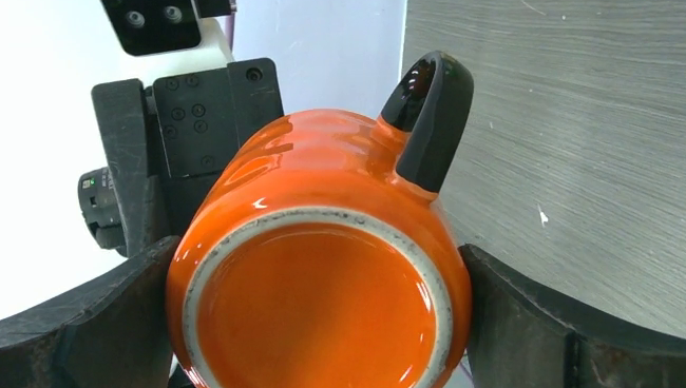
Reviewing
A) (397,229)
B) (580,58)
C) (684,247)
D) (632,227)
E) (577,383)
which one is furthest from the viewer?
(580,58)

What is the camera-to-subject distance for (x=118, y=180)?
188 millimetres

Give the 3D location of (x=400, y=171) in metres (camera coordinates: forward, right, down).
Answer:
(0.118, 0.015, -0.006)

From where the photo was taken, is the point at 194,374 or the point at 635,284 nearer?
the point at 194,374

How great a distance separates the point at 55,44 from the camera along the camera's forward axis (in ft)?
1.95

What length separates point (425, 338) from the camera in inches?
4.55

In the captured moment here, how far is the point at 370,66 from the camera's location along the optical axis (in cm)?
76.6

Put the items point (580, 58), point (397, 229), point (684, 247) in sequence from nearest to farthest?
point (397, 229) → point (684, 247) → point (580, 58)

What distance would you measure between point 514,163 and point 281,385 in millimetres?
429

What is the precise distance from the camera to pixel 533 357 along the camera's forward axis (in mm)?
83

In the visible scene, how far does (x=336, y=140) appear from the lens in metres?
0.13

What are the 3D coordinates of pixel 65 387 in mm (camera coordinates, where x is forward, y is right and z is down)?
(69, -43, 30)

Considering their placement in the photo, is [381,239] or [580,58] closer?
[381,239]

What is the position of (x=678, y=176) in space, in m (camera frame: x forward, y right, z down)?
(0.333, 0.243, -0.013)

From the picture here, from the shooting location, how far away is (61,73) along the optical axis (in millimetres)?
610

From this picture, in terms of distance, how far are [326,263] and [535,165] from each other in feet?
1.33

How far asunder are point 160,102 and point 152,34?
1.48 inches

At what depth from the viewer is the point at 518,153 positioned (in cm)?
48.3

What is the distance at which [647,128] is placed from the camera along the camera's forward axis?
350 mm

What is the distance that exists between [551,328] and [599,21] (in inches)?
15.18

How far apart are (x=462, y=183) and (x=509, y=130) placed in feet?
0.35

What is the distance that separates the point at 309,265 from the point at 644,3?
0.36 metres

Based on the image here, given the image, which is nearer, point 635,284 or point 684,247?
point 684,247
